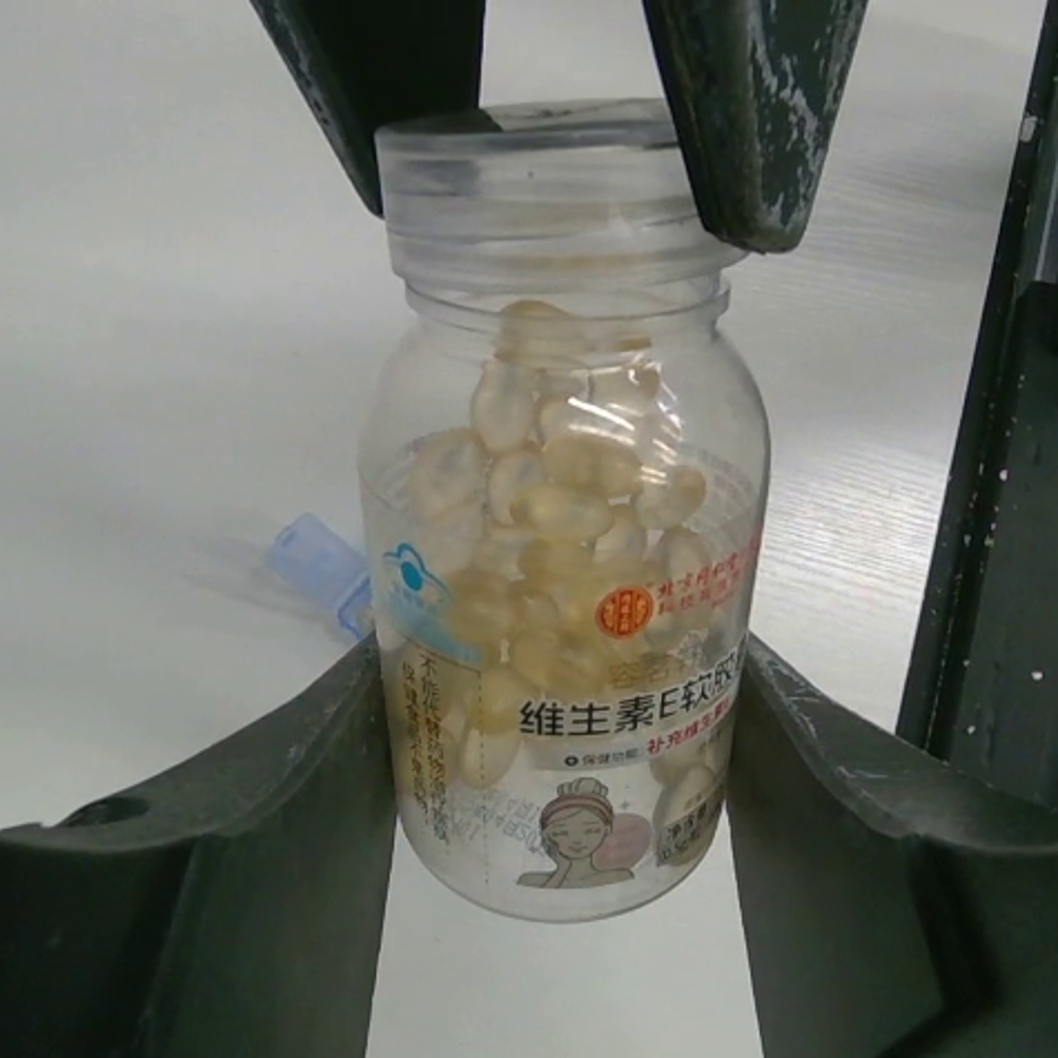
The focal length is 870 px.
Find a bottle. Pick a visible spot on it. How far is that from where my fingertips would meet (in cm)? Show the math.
Where the fingertips would meet: at (564, 640), depth ≈ 14.9 cm
Bottle: at (564, 446), depth ≈ 8.8 cm
Ahead = object depth - fingertip depth = 8.8 - 14.9 = -6.1 cm
Right of the fingertips ≈ 0.1 cm
Down from the fingertips ≈ -2.7 cm
Total distance = √(ahead² + right² + down²) = √((-6.1)² + 0.1² + (-2.7)²) = 6.7 cm
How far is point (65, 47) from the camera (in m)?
0.460
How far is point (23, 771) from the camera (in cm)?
38.7
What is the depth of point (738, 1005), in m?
0.356
